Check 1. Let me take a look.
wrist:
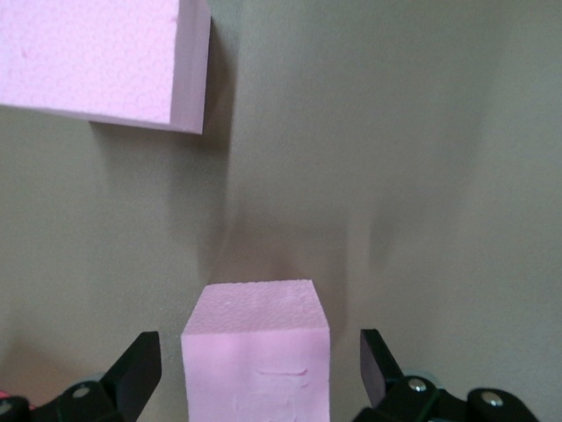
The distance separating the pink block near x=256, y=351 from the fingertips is 4 centimeters.
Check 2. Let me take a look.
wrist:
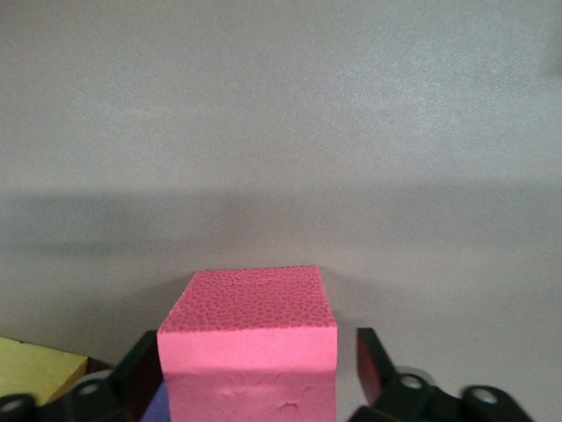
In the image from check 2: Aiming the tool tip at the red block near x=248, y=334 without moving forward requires 0 centimeters left and 3 centimeters up.
